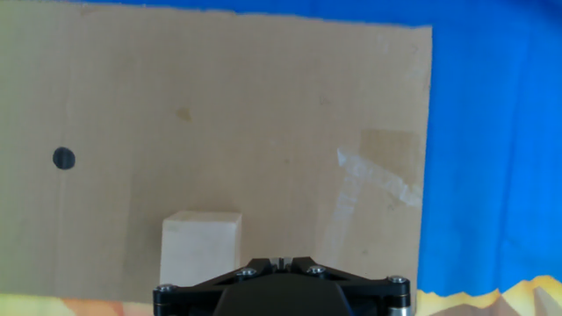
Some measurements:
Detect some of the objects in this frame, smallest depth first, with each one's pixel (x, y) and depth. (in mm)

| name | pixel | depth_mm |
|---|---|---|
| white block | [198, 247] | 325 |
| black round disc | [64, 159] | 385 |

